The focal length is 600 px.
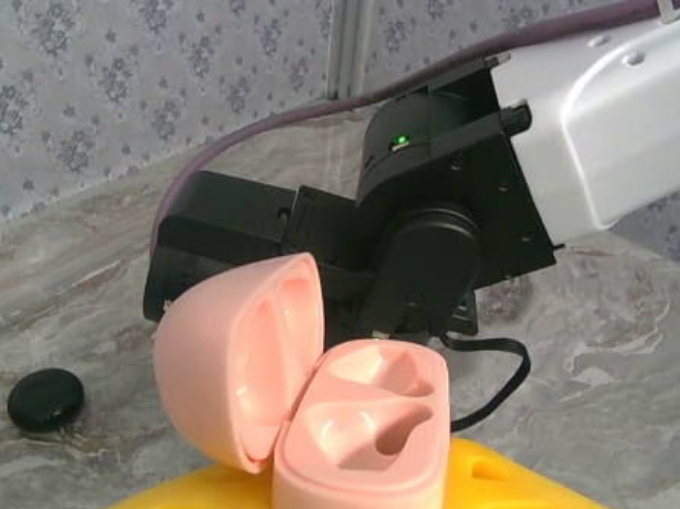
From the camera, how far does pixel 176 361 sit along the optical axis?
72 mm

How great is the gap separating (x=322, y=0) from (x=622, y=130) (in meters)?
0.735

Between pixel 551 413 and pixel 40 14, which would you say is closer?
pixel 551 413

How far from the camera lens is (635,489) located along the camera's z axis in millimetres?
426

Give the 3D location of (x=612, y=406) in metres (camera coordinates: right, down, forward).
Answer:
(0.222, 0.124, 0.485)

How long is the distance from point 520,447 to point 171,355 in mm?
423

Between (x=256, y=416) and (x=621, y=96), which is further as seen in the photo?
(x=621, y=96)

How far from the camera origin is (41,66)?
0.559m

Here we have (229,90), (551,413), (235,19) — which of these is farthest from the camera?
(229,90)

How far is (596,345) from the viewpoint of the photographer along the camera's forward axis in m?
0.538

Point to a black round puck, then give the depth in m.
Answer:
(44, 398), 0.409 m

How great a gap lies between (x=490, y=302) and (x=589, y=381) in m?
0.113

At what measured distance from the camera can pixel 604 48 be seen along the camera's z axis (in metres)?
0.180

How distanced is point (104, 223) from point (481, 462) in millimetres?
583

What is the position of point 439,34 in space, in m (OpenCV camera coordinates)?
(0.136, -0.300, 0.814)

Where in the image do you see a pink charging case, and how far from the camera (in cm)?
(356, 502), 6.2 cm

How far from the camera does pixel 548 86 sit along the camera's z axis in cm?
18.3

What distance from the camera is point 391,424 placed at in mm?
77

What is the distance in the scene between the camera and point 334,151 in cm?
77.1
